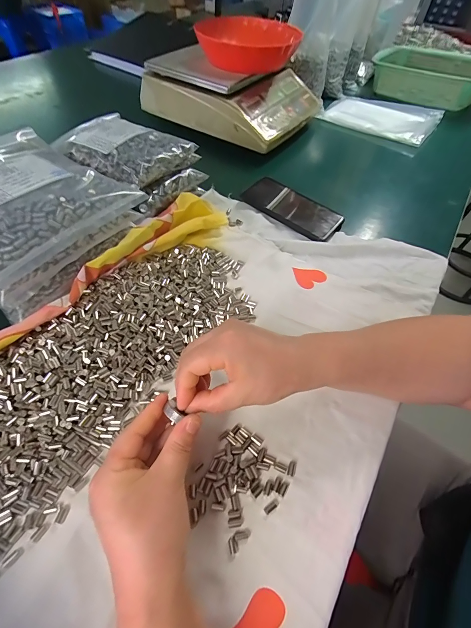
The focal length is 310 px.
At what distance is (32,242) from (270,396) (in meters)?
0.276

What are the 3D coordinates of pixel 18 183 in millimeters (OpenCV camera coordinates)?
(-234, -141, 332)

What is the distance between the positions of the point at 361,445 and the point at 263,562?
0.428 ft

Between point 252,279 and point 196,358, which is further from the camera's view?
point 252,279

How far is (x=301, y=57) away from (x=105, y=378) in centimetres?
81.3

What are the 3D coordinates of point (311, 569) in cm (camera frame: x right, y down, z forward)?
(5.8, 19.6, 23.5)

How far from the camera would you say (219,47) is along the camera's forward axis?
578mm

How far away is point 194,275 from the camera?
403mm

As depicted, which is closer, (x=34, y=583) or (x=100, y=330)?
(x=34, y=583)

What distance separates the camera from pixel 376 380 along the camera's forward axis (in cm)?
26.5

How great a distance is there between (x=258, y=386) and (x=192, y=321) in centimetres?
15.0

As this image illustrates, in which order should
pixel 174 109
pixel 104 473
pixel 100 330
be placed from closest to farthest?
1. pixel 104 473
2. pixel 100 330
3. pixel 174 109

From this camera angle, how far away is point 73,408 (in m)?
0.293

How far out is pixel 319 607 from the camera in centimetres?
22.2

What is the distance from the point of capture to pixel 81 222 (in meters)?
0.340

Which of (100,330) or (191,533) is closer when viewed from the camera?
(191,533)

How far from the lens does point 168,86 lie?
609 millimetres

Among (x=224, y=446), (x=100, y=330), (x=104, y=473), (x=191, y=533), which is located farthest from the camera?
(x=100, y=330)

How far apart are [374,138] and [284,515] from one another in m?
0.774

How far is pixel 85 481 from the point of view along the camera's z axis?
26.6cm

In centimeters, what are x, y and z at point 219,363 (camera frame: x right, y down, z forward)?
(-1.2, 3.7, 22.9)

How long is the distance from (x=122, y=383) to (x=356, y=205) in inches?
19.41

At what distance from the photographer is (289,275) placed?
424mm
